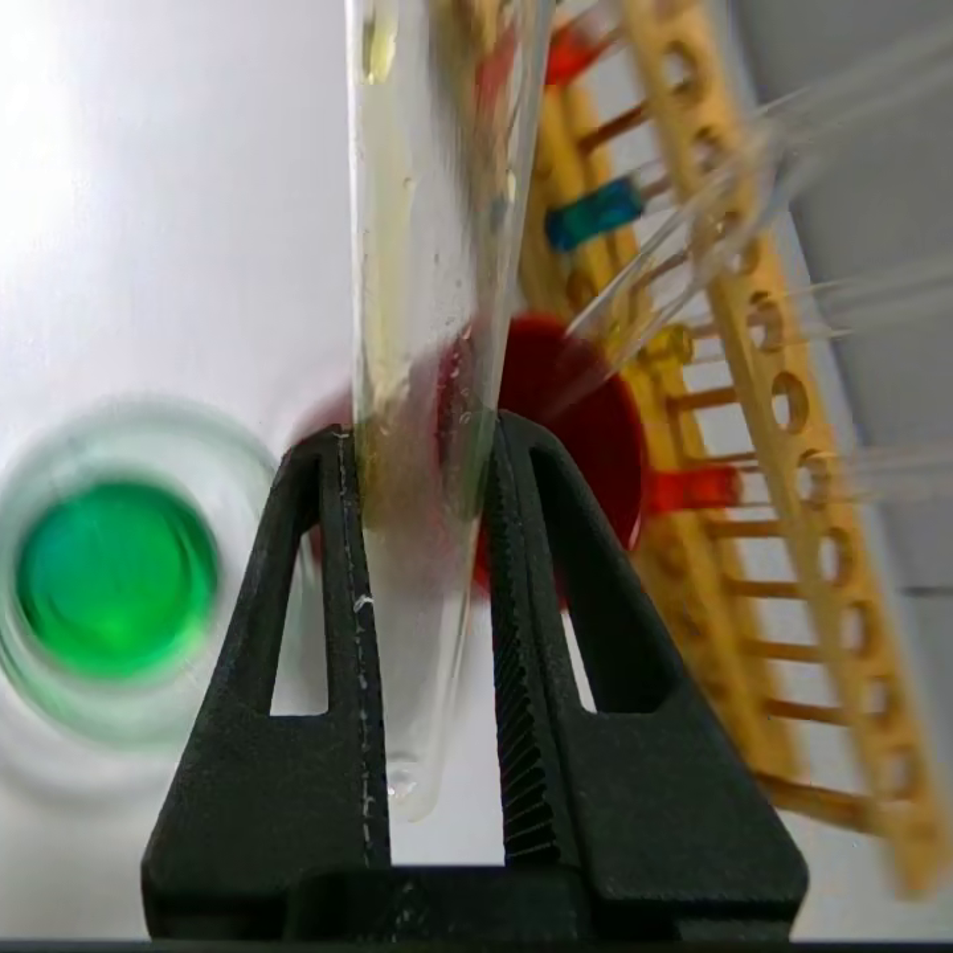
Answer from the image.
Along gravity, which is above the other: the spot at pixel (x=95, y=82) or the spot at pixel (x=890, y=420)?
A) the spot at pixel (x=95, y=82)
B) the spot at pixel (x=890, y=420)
B
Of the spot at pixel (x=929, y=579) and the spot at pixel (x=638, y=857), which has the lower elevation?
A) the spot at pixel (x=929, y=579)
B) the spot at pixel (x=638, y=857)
A
